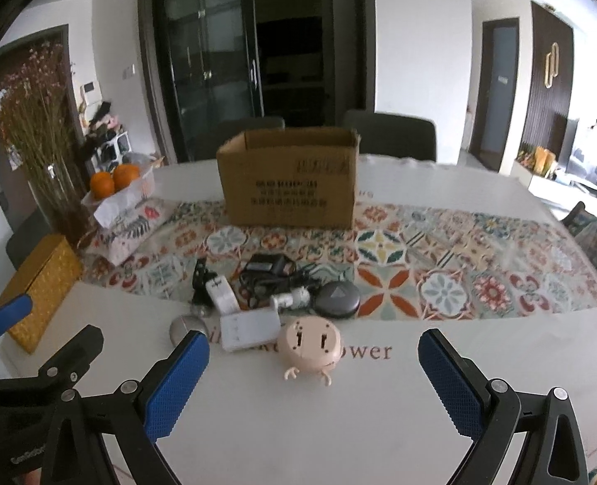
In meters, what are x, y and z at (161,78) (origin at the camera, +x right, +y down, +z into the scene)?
(-1.035, -1.238, 1.415)

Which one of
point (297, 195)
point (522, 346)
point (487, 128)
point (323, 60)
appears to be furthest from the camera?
point (487, 128)

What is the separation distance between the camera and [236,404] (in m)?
0.23

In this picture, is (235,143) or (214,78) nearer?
(235,143)

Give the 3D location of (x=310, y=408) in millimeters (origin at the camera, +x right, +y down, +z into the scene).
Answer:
(11, 172, 226)

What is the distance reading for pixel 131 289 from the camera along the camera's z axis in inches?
14.92

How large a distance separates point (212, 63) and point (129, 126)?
851 millimetres

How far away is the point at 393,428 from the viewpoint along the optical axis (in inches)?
7.70

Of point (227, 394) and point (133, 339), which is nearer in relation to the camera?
point (227, 394)

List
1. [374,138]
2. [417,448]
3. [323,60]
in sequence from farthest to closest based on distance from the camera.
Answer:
1. [323,60]
2. [374,138]
3. [417,448]

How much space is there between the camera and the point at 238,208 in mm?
459

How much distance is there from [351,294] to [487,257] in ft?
0.94

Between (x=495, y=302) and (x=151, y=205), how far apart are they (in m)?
0.68

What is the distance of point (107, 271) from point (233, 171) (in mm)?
339

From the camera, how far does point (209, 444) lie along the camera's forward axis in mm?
194

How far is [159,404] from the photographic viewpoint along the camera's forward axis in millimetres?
62

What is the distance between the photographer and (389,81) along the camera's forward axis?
1.22 metres

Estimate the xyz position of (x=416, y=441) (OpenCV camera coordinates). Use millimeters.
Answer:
(118, 200, 179)

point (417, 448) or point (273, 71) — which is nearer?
point (417, 448)

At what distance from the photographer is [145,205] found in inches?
19.21

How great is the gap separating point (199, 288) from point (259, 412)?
183mm

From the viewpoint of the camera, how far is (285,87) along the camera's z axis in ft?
9.45

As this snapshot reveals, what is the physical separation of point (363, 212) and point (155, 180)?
2.276 feet
